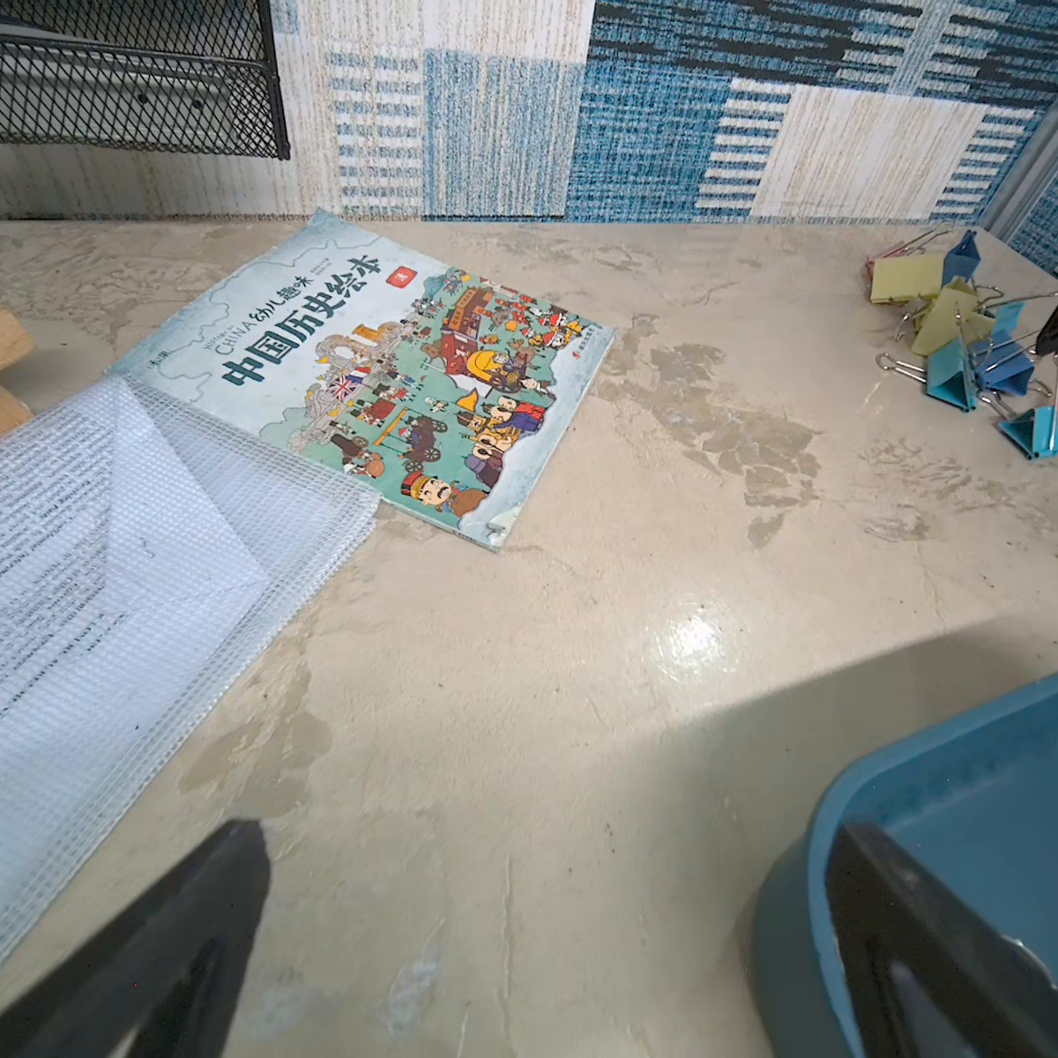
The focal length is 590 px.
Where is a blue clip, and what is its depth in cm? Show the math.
Position in the image: (949, 383)
Edges: (937, 351), (963, 410)
Size in the image = √((963 - 937)² + (410 - 351)²) = 64 px
Physical size ≈ 4.6 cm
Distance from the camera = focal length × physical size / size in the image = 590 × 4.6 / 64 = 42.4 cm
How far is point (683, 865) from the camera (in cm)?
20.6
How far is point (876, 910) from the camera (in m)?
0.086
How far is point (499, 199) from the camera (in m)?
0.502
